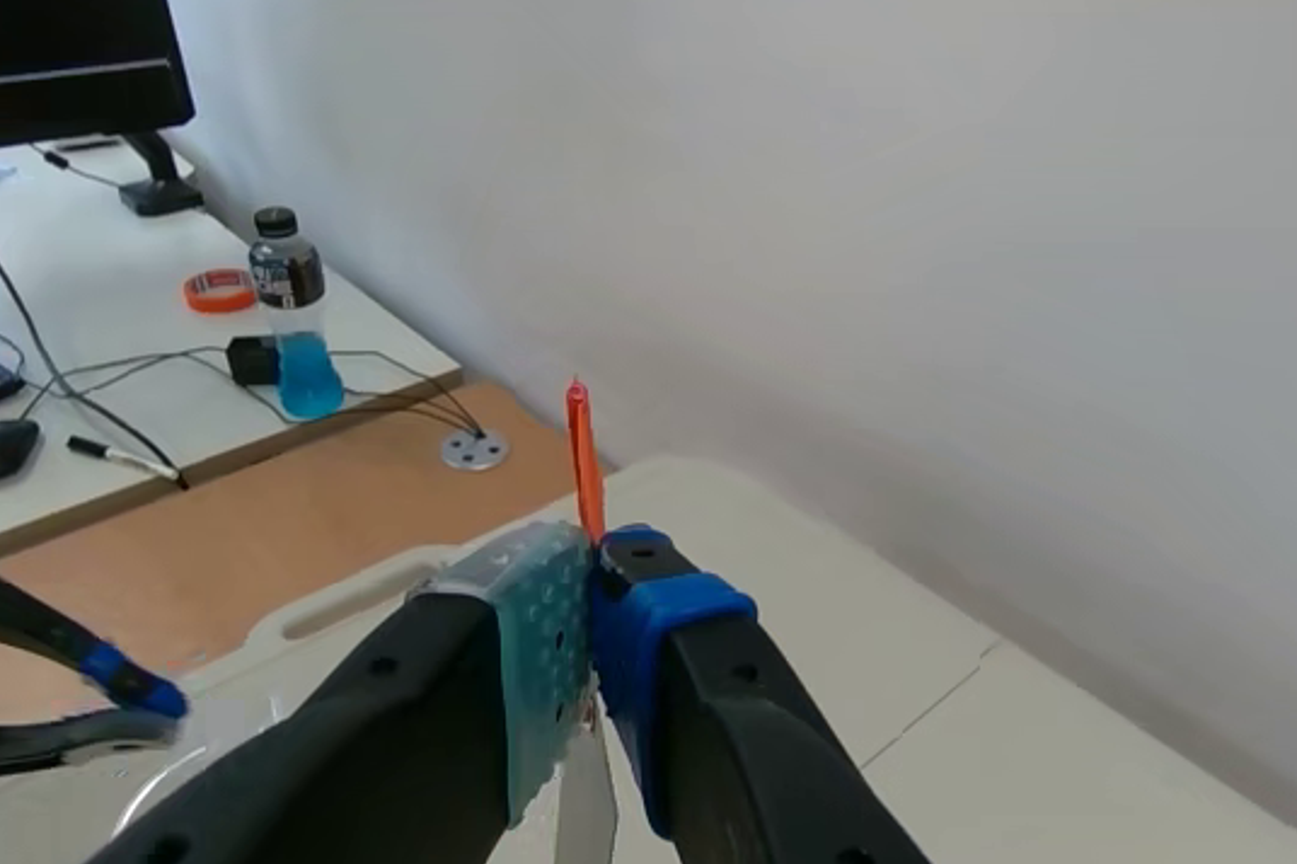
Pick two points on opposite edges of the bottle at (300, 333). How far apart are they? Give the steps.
True size ≈ 22.4 cm
Endpoints: (273, 209), (319, 414)
Size in the image = √((319 - 273)² + (414 - 209)²) = 210 px
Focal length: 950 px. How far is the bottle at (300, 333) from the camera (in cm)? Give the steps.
Depth = focal length · true size / size in the image = 950 · 22.4 / 210 = 101.3 cm
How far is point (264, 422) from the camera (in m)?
1.04
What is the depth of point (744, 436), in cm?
87.8
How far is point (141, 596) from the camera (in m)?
0.84
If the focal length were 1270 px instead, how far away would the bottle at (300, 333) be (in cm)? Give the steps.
Depth = focal length · true size / size in the image = 1270 · 22.4 / 210 = 135.5 cm
